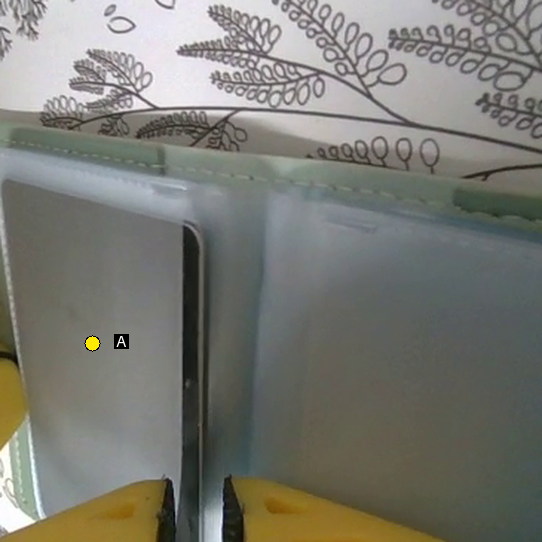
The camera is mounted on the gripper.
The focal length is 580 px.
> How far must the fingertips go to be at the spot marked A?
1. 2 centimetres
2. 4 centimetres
2. 4 centimetres
